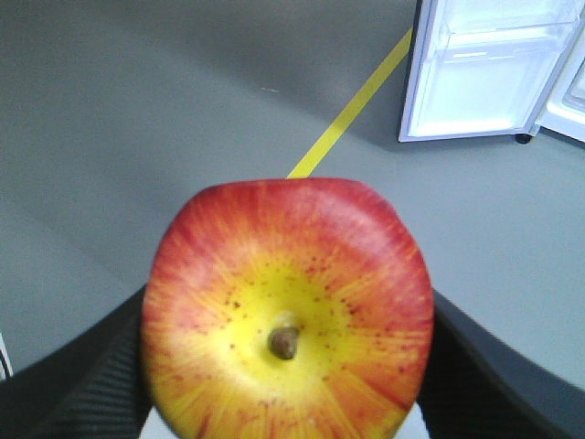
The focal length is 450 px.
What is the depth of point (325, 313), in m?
0.102
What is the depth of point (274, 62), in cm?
170.2
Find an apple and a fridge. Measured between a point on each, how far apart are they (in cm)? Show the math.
Apple: pixel (287, 328), depth ~ 10.2 cm
Fridge: pixel (498, 68), depth ~ 113.3 cm
Gap across the image ~ 63.5 cm
Depth gap = 113.3 - 10.2 = 103.1 cm
Total distance = sqrt(gap across the image**2 + depth gap**2) = sqrt(63.5**2 + 103.1**2) = 121.1 cm
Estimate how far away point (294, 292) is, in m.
0.105
